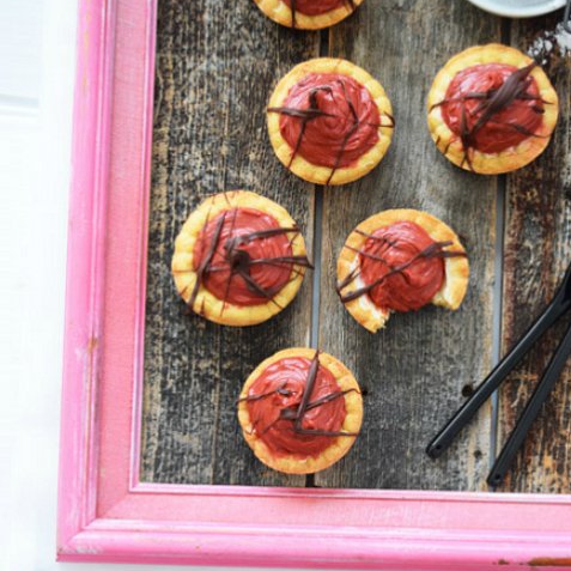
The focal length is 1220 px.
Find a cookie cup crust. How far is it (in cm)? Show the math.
Pixel: (206, 296)
Edge pixels: (229, 192), (234, 325)
Apparent size = sqrt((234 - 229)**2 + (325 - 192)**2) = 133 px
True size ~ 6.7 cm
Distance from the camera = focal length * true size / apparent size = 1220 * 6.7 / 133 = 61.5 cm
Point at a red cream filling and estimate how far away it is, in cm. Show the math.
Pixel: (286, 402)
Edge pixels: (265, 369), (326, 448)
Apparent size = sqrt((326 - 265)**2 + (448 - 369)**2) = 100 px
True size ~ 5.0 cm
Distance from the camera = focal length * true size / apparent size = 1220 * 5.0 / 100 = 61.0 cm
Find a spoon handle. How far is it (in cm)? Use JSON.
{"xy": [540, 394], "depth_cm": 62.7}
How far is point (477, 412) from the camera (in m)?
0.636
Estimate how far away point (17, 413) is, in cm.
64.0
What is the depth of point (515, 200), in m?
0.639
